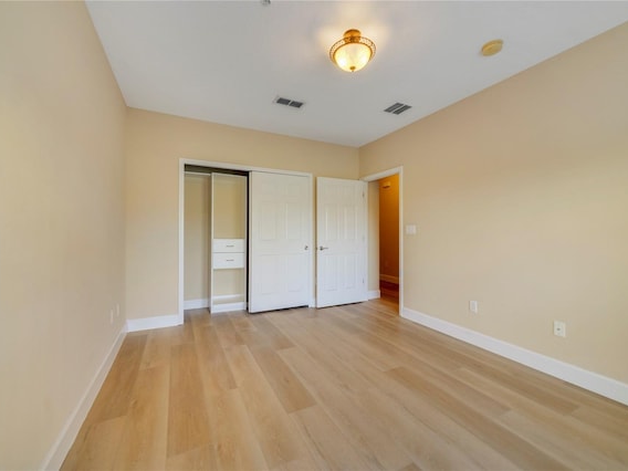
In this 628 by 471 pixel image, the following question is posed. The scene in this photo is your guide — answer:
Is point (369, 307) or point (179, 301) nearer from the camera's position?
point (179, 301)

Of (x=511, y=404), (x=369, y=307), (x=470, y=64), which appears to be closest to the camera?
(x=511, y=404)

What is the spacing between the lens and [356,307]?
14.1ft

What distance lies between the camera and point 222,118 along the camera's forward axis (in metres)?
3.70

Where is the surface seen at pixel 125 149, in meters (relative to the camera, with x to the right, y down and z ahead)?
(-2.27, -1.03, 3.33)

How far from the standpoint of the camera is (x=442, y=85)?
274cm

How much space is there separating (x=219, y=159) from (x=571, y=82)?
387 cm

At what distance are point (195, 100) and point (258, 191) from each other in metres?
1.38

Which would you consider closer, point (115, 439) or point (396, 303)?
point (115, 439)

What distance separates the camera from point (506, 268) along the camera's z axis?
2.57 meters

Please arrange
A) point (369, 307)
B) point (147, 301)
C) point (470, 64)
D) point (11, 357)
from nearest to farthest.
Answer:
point (11, 357)
point (470, 64)
point (147, 301)
point (369, 307)

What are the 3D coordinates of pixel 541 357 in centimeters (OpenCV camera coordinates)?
(202, 108, 228)

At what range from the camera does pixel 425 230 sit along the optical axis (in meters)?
3.51

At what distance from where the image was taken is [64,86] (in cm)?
156

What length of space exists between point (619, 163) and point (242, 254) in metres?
4.31

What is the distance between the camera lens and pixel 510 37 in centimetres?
203

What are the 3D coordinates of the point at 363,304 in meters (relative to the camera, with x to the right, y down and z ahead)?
(0.85, 1.17, 4.49)

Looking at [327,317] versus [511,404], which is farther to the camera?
[327,317]

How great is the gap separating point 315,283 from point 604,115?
373 cm

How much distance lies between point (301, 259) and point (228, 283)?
1.27m

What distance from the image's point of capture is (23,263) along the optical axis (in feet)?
3.77

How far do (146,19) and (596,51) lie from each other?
3.41m

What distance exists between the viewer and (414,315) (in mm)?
3633
